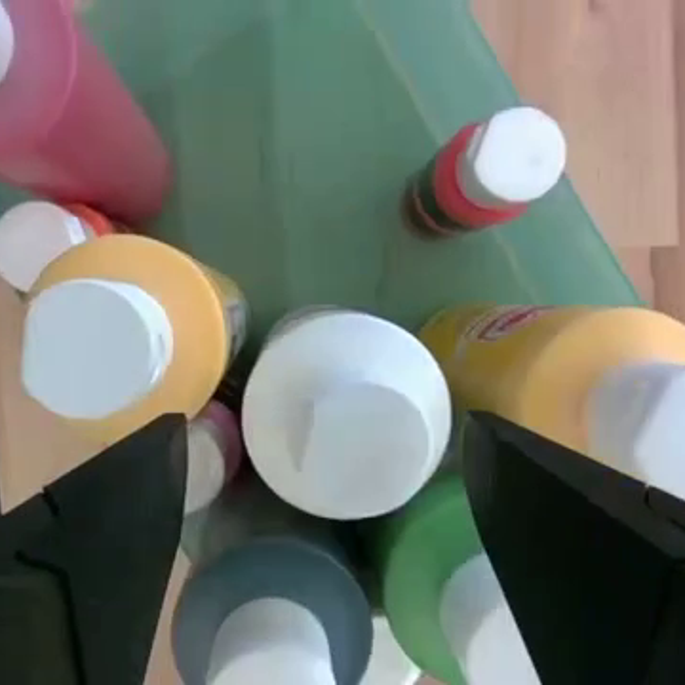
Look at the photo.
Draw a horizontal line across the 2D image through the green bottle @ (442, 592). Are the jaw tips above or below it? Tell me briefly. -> The jaw tips appear above the green bottle @ (442, 592) in the 2D image.
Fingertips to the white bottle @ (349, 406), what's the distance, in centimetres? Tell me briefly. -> Distance from the fingertips to the white bottle @ (349, 406): 1.2 centimeters.
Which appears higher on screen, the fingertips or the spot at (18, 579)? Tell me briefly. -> In the image, the fingertips appear higher than the spot at (18, 579).
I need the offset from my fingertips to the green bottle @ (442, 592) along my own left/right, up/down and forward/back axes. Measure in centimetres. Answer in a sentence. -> The displacement from the fingertips to the green bottle @ (442, 592) in the end-effector frame is 2.7 centimeters right, 5.0 centimeters down and 1.8 centimeters forward.
